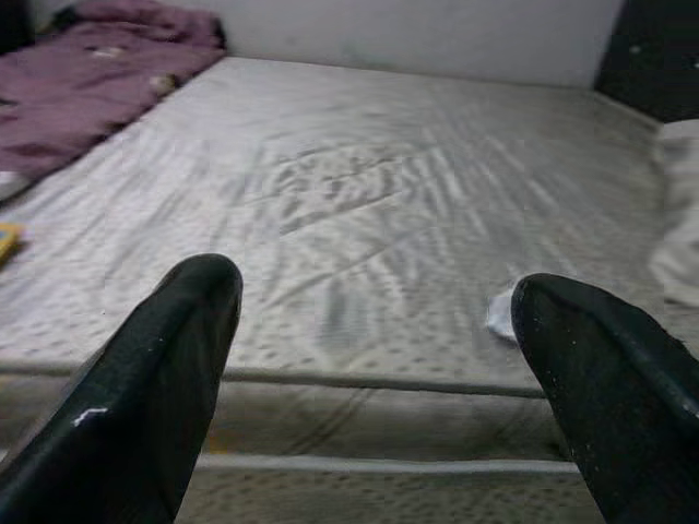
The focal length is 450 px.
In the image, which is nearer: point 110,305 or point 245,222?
point 110,305

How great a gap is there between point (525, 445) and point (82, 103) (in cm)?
90.3

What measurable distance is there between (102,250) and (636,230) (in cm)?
69.8

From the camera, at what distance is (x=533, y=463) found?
37.2 cm

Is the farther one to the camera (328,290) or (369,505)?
(328,290)

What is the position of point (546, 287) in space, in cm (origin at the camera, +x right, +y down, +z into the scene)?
(3.9, 0.5, 8.9)

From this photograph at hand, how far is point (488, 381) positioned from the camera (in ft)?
1.211

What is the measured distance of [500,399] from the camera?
363mm

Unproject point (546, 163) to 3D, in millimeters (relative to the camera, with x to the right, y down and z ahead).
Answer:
(369, -191, 844)

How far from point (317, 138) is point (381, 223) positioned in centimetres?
33.0

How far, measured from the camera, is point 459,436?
0.360m

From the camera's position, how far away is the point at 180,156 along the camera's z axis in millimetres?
701

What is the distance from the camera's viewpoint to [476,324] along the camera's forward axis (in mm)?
425

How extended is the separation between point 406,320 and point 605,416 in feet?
1.158

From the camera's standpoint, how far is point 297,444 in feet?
1.153

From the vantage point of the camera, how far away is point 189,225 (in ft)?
1.749

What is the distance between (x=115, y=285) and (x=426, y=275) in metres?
0.316

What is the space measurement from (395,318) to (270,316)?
118mm

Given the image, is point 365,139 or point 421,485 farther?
point 365,139

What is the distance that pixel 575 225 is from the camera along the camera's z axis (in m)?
0.630

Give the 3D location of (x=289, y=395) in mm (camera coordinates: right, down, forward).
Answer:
(-50, 104, 348)

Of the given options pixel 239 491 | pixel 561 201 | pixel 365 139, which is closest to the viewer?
pixel 239 491

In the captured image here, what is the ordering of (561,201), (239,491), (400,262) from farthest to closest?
(561,201)
(400,262)
(239,491)
